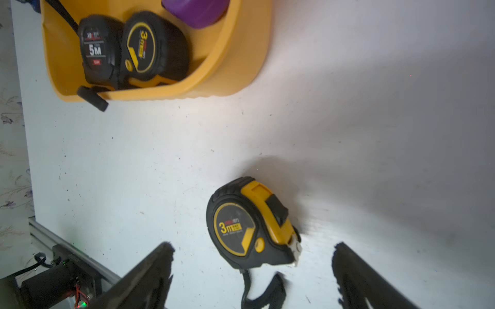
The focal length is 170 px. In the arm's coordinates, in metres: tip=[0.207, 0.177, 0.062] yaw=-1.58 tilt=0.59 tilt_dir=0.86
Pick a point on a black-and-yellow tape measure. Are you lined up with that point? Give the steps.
Black-and-yellow tape measure: at (255, 236)
Spot straight below the gripper: (265, 232)
Gap right in the image ≈ -0.008 m
Gap up in the image ≈ -0.005 m
Image right, in the arm's axes = (cos(yaw), sin(yaw)) = (cos(-1.58), sin(-1.58)) = (-0.009, -1.000)
Image up, in the arm's axes = (-sin(yaw), cos(yaw)) = (1.000, -0.009)
Move = gap right · image right + gap up · image up = -0.008 · (-0.009, -1.000) + (-0.005) · (1.000, -0.009) = (-0.005, 0.008) m
Target = tip + move = (0.207, 0.177) + (-0.005, 0.008) = (0.202, 0.185) m
Length of the move = √((-0.005)² + 0.008²) = 0.009 m
Lined up (within 0.02 m)? 0.009 < 0.02, so yes
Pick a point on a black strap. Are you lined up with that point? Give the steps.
Black strap: at (272, 297)
Spot straight below the gripper: (265, 232)
Gap right in the image ≈ -0.005 m (measured parallel to the ground, though from here the point appears right of the landing spot)
Gap up in the image ≈ -0.073 m
Image right, in the arm's axes = (cos(yaw), sin(yaw)) = (cos(-1.58), sin(-1.58)) = (-0.009, -1.000)
Image up, in the arm's axes = (-sin(yaw), cos(yaw)) = (1.000, -0.009)
Move = gap right · image right + gap up · image up = -0.005 · (-0.009, -1.000) + (-0.073) · (1.000, -0.009) = (-0.073, 0.006) m
Target = tip + move = (0.207, 0.177) + (-0.073, 0.006) = (0.134, 0.183) m
Length of the move = √((-0.073)² + 0.006²) = 0.073 m
Lined up (within 0.02 m)? 0.073 ≥ 0.02, so no
